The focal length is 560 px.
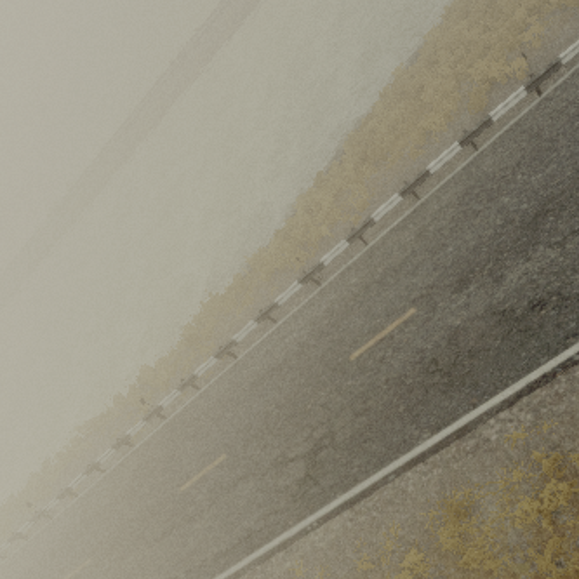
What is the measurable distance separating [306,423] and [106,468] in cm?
1142

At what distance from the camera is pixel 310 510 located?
531 inches

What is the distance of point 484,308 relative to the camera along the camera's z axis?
13.2 m

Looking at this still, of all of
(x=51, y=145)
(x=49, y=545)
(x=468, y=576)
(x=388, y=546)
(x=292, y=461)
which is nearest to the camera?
(x=468, y=576)

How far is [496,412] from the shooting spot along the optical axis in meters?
11.6

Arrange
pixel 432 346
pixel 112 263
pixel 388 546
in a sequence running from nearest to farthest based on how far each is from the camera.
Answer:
1. pixel 388 546
2. pixel 432 346
3. pixel 112 263

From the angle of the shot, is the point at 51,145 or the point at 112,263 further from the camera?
the point at 51,145

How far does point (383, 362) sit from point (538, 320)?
3.97m

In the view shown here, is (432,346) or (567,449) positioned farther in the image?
(432,346)

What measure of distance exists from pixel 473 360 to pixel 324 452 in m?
4.53

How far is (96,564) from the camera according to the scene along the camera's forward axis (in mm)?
18698

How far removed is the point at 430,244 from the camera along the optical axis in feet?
51.5

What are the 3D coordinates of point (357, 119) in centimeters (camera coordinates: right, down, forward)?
(269, -645, 2345)

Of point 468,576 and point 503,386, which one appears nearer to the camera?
point 468,576

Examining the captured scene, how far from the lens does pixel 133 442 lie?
2183 centimetres

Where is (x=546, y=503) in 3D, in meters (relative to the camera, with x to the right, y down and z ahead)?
(4.66, 3.87, 9.46)

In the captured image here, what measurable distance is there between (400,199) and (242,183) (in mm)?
13351

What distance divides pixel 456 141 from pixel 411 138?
3.18 m

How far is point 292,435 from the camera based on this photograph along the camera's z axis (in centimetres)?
1529
